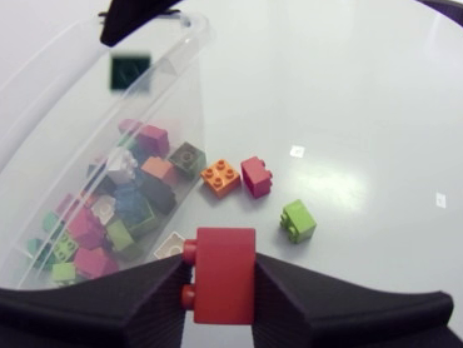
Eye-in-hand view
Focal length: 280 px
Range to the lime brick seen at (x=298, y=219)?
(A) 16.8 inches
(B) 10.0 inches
(B)
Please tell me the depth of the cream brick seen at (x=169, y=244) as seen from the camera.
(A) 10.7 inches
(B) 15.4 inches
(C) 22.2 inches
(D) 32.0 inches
(A)
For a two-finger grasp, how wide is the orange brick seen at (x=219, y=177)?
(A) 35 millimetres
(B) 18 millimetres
(A)
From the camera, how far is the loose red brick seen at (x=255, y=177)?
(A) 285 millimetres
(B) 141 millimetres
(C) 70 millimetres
(A)
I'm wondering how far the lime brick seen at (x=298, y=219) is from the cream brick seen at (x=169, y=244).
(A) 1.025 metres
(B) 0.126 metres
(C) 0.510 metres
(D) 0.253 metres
(B)
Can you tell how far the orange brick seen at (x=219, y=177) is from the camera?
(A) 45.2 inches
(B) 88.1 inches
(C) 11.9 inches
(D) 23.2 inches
(C)
